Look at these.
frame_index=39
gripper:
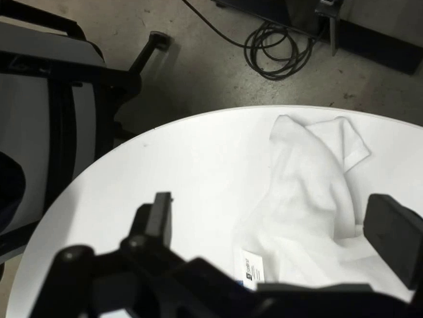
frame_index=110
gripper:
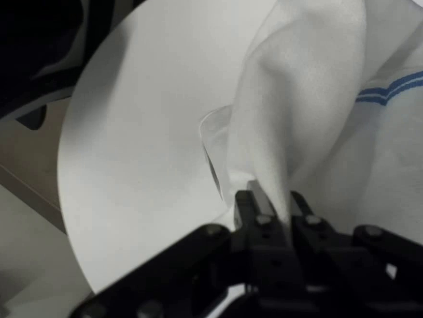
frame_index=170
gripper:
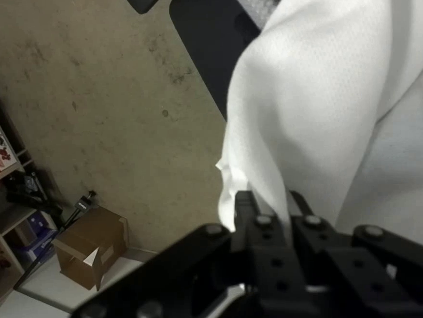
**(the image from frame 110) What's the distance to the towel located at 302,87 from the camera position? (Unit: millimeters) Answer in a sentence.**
It's roughly 184 millimeters from the lens.

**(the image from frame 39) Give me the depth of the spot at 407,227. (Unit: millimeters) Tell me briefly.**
About 134 millimeters from the camera.

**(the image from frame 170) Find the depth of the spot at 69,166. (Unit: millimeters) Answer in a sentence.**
The depth is 2193 millimeters.

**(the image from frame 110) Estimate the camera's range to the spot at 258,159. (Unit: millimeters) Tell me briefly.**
About 169 millimeters.

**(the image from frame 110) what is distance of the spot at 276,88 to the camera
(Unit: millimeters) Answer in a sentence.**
The camera is 181 millimeters from the spot at 276,88.

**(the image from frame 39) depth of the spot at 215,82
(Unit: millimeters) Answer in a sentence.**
It's 1297 millimeters away.

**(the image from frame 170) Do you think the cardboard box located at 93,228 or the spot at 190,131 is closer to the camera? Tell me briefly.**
The spot at 190,131, it seems.

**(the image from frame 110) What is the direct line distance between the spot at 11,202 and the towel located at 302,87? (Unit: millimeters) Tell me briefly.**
About 1914 millimeters apart.

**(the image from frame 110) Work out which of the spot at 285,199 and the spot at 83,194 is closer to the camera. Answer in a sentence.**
That would be the spot at 285,199.

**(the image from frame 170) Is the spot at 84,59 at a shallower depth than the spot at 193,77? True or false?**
false

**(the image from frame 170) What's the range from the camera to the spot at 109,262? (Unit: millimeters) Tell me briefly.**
Estimated at 2131 millimeters.

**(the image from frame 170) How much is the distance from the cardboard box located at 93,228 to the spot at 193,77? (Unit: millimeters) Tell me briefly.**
Around 1191 millimeters.

